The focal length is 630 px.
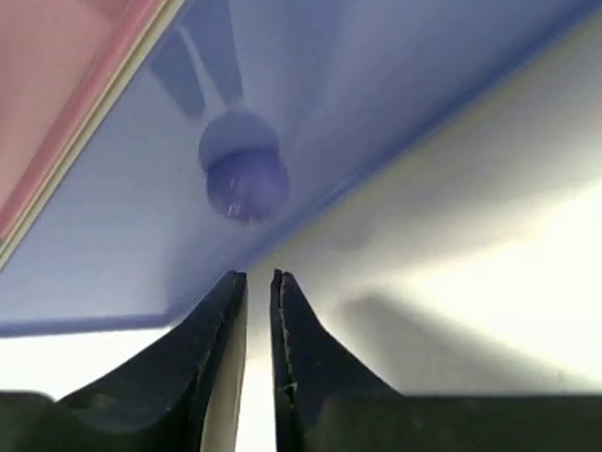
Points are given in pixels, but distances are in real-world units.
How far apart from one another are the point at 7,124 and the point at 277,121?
5.3 centimetres

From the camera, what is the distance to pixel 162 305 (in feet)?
0.677

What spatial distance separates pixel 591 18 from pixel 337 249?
0.285ft

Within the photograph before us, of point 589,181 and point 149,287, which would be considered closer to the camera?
point 589,181

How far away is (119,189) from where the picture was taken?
14.2cm

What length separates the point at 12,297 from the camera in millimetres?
175

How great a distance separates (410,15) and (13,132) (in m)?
0.077

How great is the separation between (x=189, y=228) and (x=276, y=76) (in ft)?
0.198

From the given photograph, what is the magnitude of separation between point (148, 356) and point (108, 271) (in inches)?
3.50

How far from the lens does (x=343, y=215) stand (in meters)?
0.179

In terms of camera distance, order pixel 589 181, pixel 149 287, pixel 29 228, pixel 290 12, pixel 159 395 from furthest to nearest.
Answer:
pixel 149 287, pixel 29 228, pixel 589 181, pixel 290 12, pixel 159 395

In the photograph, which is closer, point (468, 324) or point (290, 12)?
point (290, 12)

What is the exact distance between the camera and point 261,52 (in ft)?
0.371

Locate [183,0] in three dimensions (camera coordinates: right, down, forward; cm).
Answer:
(-1.8, -3.5, 9.7)

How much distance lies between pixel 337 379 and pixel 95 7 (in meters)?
0.066

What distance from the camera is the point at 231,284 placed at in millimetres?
138

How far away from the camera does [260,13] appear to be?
0.342 ft

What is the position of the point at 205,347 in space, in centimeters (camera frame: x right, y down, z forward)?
(-1.5, 1.9, 9.9)

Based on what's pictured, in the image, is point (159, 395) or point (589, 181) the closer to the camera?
point (159, 395)

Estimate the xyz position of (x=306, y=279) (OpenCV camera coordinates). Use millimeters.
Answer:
(2, 16, 189)

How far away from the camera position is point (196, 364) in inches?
3.65

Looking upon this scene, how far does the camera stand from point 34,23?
0.094 m

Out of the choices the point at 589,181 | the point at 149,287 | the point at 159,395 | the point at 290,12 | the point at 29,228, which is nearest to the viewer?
the point at 159,395
